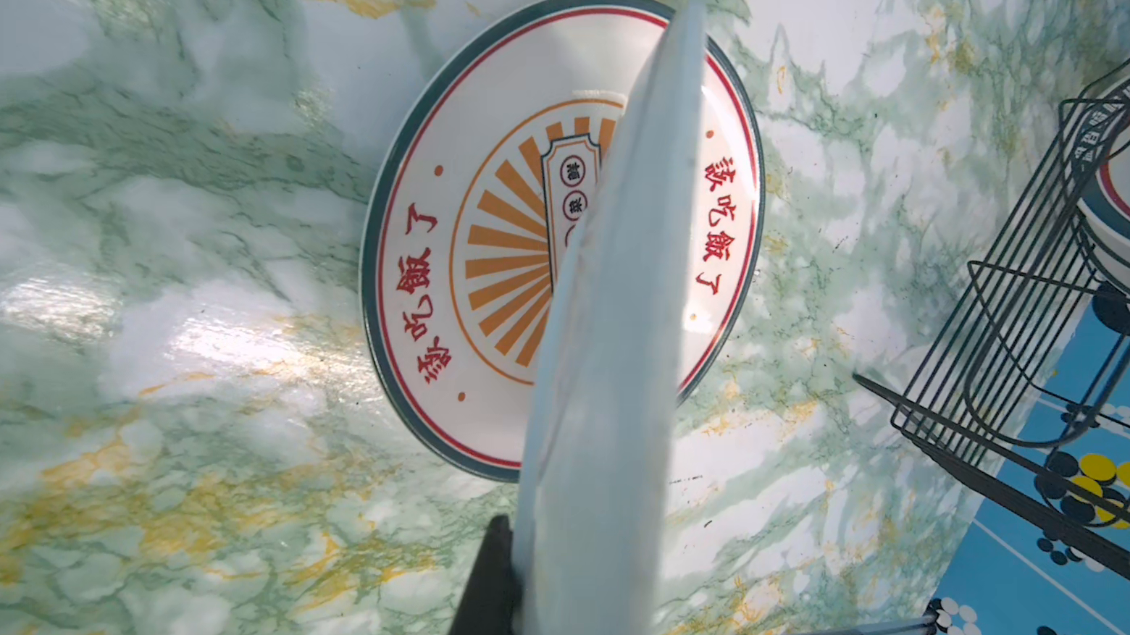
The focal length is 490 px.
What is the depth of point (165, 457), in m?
0.15
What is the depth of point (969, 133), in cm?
33.7
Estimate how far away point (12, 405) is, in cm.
13.1
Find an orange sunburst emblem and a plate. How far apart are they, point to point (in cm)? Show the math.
Orange sunburst emblem: pixel (534, 188), depth: about 18.0 cm
Plate: pixel (485, 191), depth: about 17.1 cm
Difference in the image plane: about 1.7 cm
Depth difference = 18.0 - 17.1 = 0.9 cm
Distance = sqrt(difference in the image plane^2 + depth difference^2) = sqrt(1.7^2 + 0.9^2) = 1.9 cm
